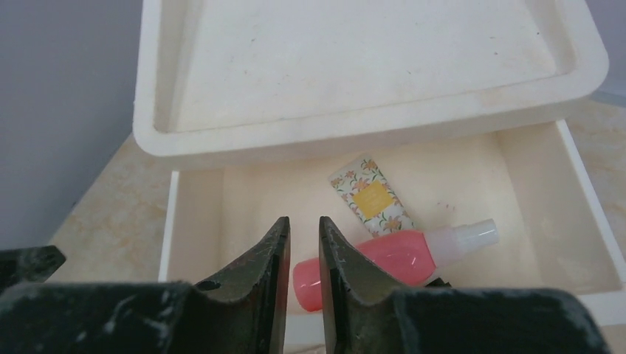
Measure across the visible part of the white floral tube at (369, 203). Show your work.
True size: about 3.2 cm
Opposite edges: (354, 213), (391, 189)
Size in the image = sqrt((391 - 354)^2 + (213 - 189)^2) = 44 px
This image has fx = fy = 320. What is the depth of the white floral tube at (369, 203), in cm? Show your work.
Distance = focal length * true size / size in the image = 320 * 3.2 / 44 = 23.3 cm
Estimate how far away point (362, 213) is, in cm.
23.4
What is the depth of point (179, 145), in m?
0.187
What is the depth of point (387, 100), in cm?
18.9
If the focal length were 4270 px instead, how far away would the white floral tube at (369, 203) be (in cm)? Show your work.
Distance = focal length * true size / size in the image = 4270 * 3.2 / 44 = 310.5 cm
